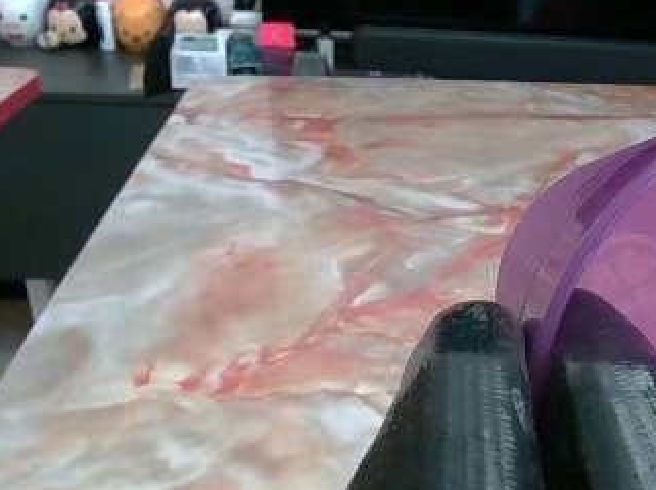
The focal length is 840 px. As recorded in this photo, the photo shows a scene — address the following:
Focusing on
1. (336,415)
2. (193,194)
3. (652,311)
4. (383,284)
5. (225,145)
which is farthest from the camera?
(225,145)

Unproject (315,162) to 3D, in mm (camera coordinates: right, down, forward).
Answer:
(-8, -65, 680)

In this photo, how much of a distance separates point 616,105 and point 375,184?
356 millimetres

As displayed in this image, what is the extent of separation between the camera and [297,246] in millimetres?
537

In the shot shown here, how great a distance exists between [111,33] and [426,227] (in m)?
1.270

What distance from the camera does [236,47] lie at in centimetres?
147.7

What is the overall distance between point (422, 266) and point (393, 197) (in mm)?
114

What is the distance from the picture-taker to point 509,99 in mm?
867

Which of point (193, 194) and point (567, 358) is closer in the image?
point (567, 358)

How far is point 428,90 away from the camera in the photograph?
892 millimetres

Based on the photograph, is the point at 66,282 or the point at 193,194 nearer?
the point at 66,282

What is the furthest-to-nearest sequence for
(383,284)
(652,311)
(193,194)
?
1. (193,194)
2. (383,284)
3. (652,311)

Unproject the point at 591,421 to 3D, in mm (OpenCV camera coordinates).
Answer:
(22, 15, 66)

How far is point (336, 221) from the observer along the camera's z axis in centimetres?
57.1

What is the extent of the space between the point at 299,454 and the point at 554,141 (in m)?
0.475

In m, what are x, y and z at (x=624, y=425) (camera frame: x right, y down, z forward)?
(0.024, 0.015, 0.064)

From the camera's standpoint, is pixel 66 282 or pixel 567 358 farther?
pixel 66 282

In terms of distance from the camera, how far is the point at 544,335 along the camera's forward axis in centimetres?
8.3

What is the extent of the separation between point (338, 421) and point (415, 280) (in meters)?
0.140

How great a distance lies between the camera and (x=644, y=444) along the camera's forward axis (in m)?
0.062

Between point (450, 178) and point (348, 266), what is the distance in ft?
0.561

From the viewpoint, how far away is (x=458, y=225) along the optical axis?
0.560m

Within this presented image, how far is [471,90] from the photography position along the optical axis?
89.2 cm
